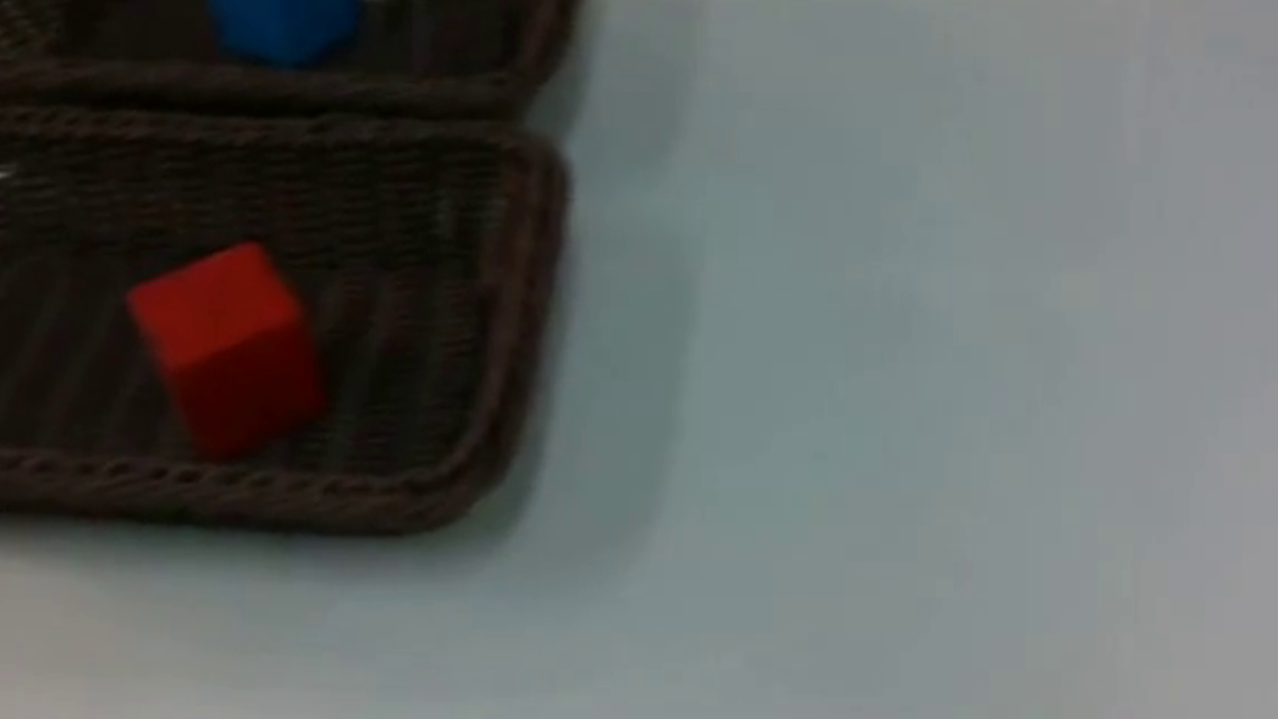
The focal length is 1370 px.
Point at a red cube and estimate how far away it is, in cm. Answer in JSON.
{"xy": [224, 325], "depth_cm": 48.2}
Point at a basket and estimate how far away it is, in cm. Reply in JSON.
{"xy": [73, 5], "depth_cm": 69.5}
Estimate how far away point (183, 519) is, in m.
0.487
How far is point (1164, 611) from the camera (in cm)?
45.4
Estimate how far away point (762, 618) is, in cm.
46.2
